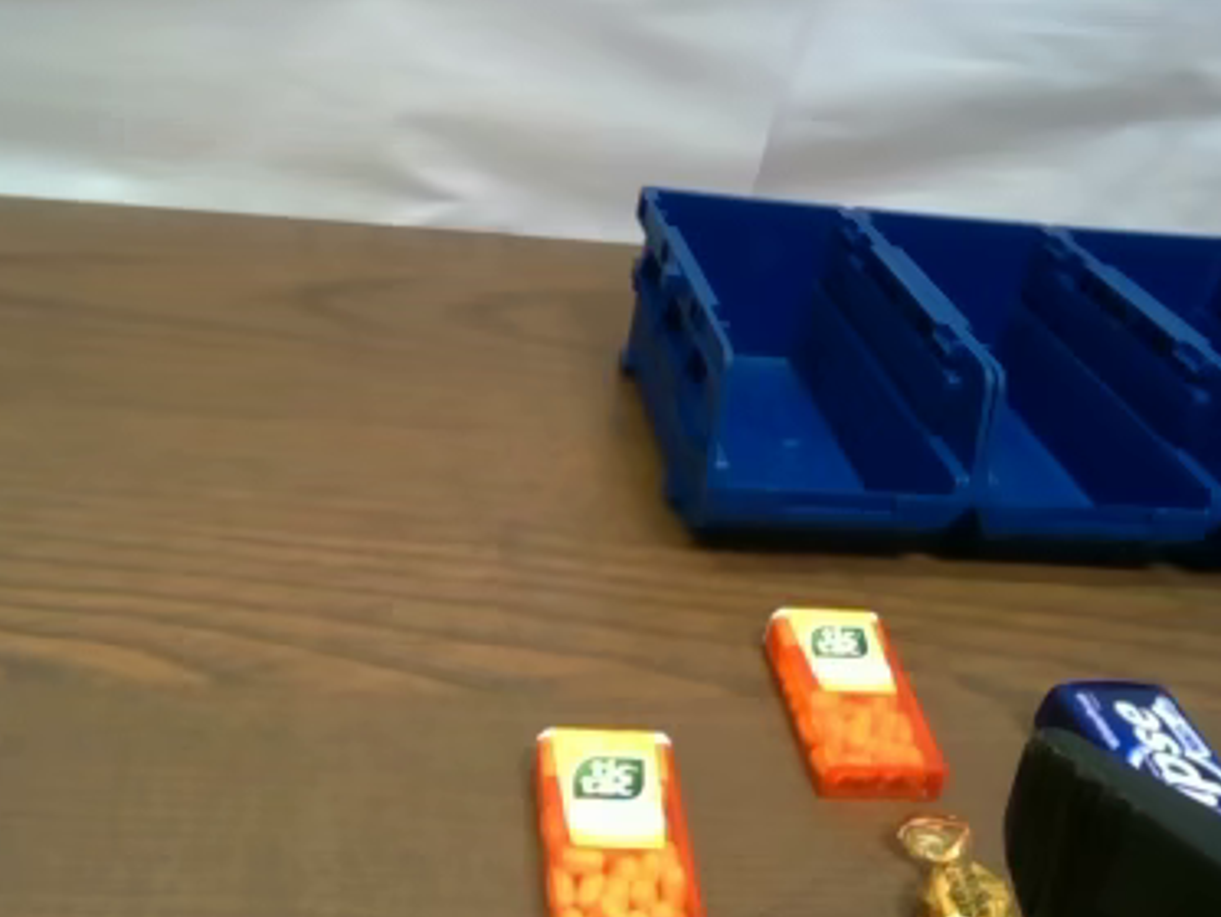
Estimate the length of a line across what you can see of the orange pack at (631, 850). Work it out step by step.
Actual size: about 4.0 cm
Opposite edges: (540, 860), (690, 845)
Size in pixels = sqrt((690 - 540)^2 + (860 - 845)^2) = 151 px
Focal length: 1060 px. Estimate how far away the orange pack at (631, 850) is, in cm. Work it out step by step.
Depth = focal length * actual size / size in pixels = 1060 * 4.0 / 151 = 28.1 cm
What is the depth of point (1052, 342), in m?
0.474
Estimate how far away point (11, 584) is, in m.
0.345
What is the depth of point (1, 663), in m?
0.318
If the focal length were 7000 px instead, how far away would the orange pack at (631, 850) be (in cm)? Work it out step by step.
Depth = focal length * actual size / size in pixels = 7000 * 4.0 / 151 = 185.4 cm
